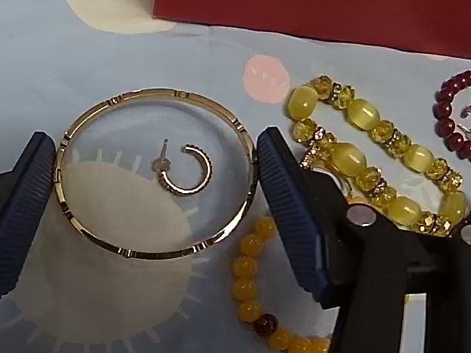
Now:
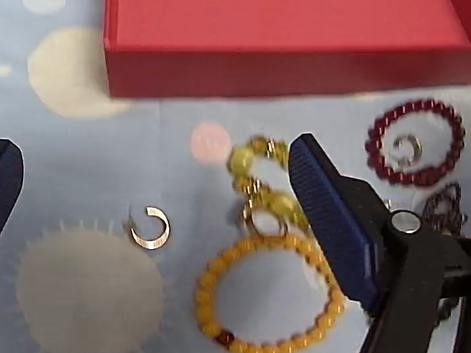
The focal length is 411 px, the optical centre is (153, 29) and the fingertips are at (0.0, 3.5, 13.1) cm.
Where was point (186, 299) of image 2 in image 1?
[221, 268]
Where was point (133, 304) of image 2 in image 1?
[152, 269]
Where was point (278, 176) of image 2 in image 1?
[341, 127]
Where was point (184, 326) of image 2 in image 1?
[215, 304]
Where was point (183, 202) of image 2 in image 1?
[229, 145]
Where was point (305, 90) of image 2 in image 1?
[371, 39]
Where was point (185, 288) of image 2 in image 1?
[221, 253]
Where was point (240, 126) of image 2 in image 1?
[301, 65]
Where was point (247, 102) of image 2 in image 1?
[309, 41]
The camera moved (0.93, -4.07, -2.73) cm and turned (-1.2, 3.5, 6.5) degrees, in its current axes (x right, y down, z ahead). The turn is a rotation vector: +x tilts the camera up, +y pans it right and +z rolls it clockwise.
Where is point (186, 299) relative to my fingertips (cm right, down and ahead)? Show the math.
In image 1: (221, 268)
Lens distortion: too large to triangulate
Estimated depth ≈ 14.2 cm
Right of the camera ≈ 1.4 cm
Down from the camera ≈ 11.1 cm
From the fingertips = (right, down, depth) - fingertips = (1.4, 11.1, 14.2) - (0.0, 3.5, 13.1) = (1.4, 7.6, 1.1) cm
Is that point where the fingertips would close? no
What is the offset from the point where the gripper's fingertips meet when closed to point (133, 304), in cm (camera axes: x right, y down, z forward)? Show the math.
In image 1: (152, 269)
Lens distortion: too large to triangulate
Estimated depth ≈ 14.0 cm
Right of the camera ≈ -0.8 cm
Down from the camera ≈ 11.2 cm
From the fingertips = (right, down, depth) - fingertips = (-0.8, 11.2, 14.0) - (0.0, 3.5, 13.1) = (-0.8, 7.7, 0.9) cm
Is that point where the fingertips would close? no
